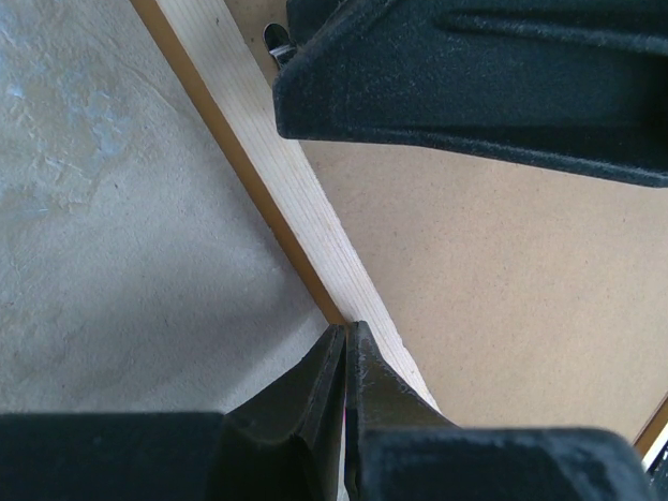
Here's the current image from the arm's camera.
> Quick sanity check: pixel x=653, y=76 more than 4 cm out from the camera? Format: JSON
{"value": true}
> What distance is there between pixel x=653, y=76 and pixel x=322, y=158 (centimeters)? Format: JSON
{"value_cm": 9.2}
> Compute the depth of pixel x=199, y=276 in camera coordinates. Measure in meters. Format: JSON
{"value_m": 0.142}
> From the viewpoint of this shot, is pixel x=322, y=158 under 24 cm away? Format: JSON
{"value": true}
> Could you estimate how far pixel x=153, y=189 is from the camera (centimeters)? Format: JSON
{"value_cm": 13.2}
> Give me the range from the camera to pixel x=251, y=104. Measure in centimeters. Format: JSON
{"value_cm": 12.1}
